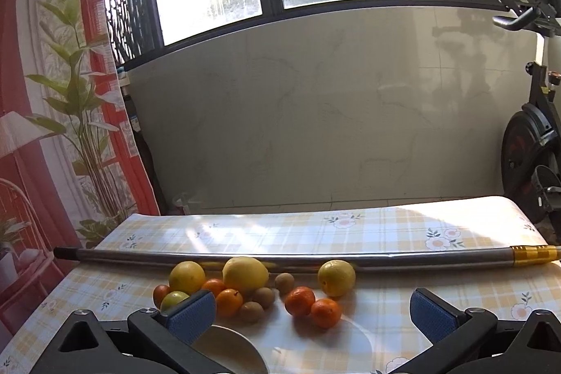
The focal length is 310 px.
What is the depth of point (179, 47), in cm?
142.4
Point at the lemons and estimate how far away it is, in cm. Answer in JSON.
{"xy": [245, 273], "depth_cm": 39.0}
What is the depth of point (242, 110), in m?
1.496
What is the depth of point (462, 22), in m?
1.063
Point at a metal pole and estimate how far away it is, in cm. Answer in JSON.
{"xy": [286, 257], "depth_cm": 43.3}
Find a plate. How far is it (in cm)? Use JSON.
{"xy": [240, 351], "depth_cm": 31.1}
